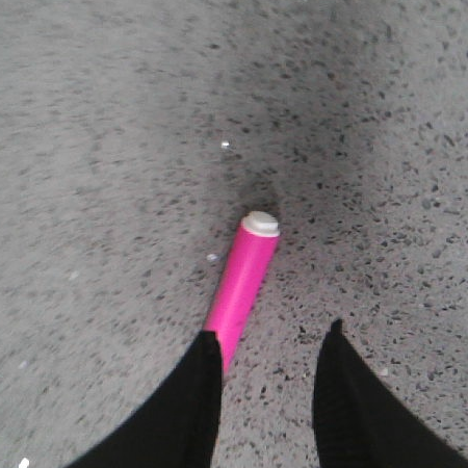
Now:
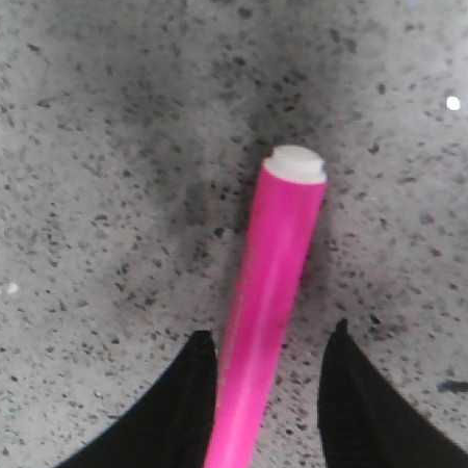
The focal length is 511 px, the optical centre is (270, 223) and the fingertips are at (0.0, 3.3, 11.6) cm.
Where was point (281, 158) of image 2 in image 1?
[252, 219]
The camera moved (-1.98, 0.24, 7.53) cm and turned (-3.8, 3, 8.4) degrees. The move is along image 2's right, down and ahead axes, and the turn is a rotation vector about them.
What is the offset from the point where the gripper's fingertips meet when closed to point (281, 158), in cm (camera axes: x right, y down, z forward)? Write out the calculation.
Same point in image 1: (252, 219)
Lens distortion: small
With the camera's turn undone = (252, 219) rotated by (3.8, -3, -8.4) degrees = (222, 190)
Parallax in x = 222 - 281 = -59 px
Pixels from centre = 222 - 270 = -48 px
Depth = (focal length · move right - pixels from centre · move ahead) / parallax = (511 · (-1.98) - (-48) · 7.53) / (-59) = (-1011.78 - (-361.44)) / (-59) = -650.34 / (-59) = 11.0 cm
Right of the camera = (x - centre x) · depth / focal length = (281 - 270) · 11.0 / 511 = 0.2 cm
Down from the camera = (y - centre y) · depth / focal length = (158 - 223) · 11.0 / 511 = -1.4 cm
Offset = (right, down, depth) - fingertips = (0.2, -1.4, 11.0) - (0.0, 3.3, 11.6) = (0.2, -4.7, -0.6) cm
If I closed now, would that point be between the fingertips? no
